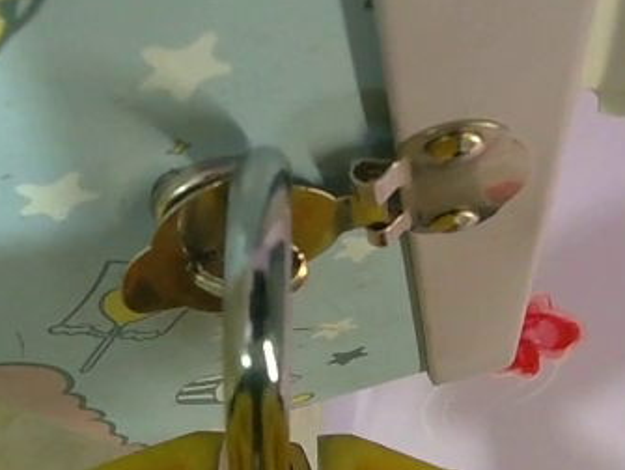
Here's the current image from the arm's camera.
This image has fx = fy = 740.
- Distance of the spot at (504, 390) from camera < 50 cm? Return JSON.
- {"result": false}
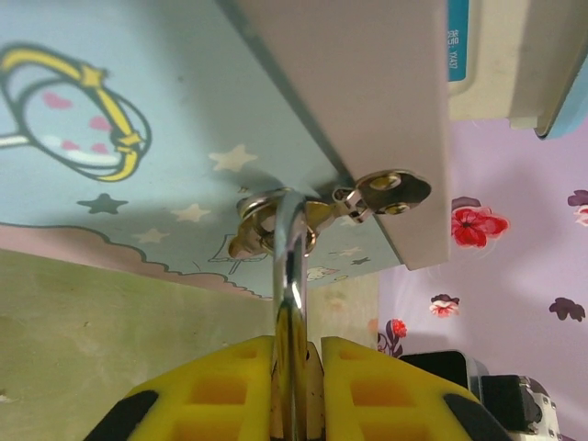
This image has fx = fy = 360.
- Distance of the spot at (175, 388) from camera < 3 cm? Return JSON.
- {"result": false}
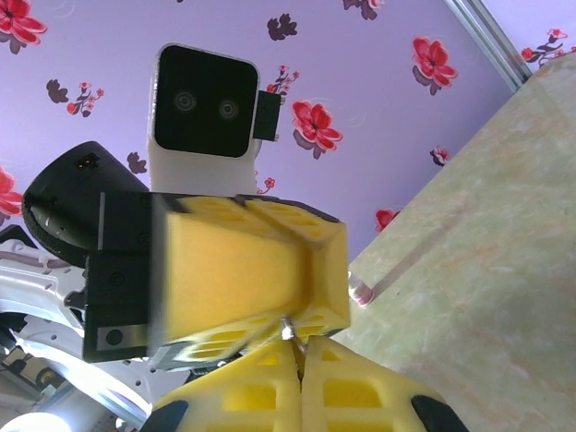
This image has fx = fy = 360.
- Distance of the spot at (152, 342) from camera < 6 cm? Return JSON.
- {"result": false}
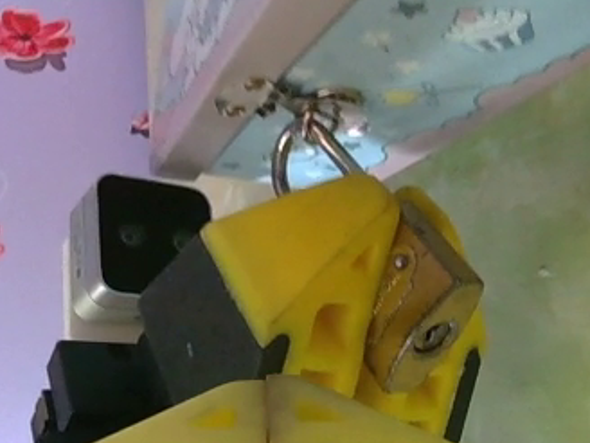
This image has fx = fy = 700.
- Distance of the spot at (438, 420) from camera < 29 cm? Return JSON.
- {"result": true}
